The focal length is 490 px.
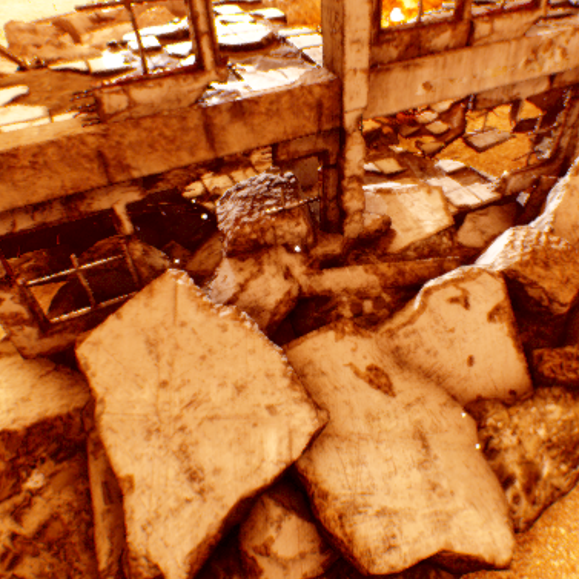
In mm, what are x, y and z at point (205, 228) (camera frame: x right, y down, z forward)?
(-1618, -1252, 9794)

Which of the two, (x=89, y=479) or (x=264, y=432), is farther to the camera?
(x=89, y=479)

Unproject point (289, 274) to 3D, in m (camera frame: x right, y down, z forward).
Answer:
(0.03, -0.26, 7.37)

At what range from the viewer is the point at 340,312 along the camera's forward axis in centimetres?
741

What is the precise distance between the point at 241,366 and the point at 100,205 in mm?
2564

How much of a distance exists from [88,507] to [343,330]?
3.78 m

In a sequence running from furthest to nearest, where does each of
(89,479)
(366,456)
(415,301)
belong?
(415,301), (89,479), (366,456)

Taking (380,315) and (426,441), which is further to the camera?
(380,315)

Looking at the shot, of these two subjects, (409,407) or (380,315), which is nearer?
(409,407)

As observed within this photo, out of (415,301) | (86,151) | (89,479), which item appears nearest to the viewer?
(86,151)

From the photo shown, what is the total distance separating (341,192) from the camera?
7234 mm

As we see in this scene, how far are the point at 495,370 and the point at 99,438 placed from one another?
526 cm

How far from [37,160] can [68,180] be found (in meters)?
0.37

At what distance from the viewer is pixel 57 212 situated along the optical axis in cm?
595

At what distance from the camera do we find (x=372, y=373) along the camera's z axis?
6.67 m

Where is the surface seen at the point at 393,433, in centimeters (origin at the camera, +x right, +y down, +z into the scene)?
(134, 178, 622)

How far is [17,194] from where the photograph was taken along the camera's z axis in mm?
5486

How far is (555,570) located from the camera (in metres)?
5.71

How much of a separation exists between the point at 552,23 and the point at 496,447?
21.3 ft

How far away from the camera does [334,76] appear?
240 inches

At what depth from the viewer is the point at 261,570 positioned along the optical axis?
556 cm

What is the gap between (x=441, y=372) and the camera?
6913 millimetres

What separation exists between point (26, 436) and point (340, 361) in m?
4.03
